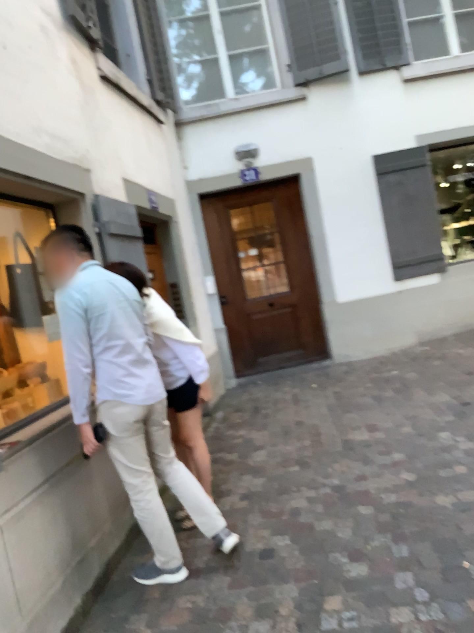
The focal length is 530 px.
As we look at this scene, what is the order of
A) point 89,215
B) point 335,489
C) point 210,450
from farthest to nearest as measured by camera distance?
point 210,450 > point 89,215 > point 335,489

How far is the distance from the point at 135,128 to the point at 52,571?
330 centimetres

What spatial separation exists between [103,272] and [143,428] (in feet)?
2.48

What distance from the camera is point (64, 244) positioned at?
2488mm

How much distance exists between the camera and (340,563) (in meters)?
2.35

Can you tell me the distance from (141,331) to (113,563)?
1.23 m

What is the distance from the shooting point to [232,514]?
3.02m

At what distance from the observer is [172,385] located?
9.83 ft

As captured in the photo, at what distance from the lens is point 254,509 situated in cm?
303

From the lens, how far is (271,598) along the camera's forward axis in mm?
2230

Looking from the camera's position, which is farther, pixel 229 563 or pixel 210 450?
pixel 210 450

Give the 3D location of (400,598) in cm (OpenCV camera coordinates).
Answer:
(64, 112, 207)

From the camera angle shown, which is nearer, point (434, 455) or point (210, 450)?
point (434, 455)

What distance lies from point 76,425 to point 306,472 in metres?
1.58

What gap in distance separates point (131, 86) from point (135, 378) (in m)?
2.79

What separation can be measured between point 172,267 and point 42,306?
159 cm

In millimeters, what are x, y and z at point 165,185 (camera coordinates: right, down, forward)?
(-620, -1092, 4688)

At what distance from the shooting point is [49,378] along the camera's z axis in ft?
11.0

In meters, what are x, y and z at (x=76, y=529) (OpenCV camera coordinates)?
(-0.73, 1.00, 2.43)

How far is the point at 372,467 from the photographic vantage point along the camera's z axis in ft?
10.5

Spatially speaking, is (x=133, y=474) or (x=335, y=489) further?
(x=335, y=489)

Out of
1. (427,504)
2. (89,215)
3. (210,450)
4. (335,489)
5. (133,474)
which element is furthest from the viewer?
(210,450)

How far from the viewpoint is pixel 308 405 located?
4.74 m
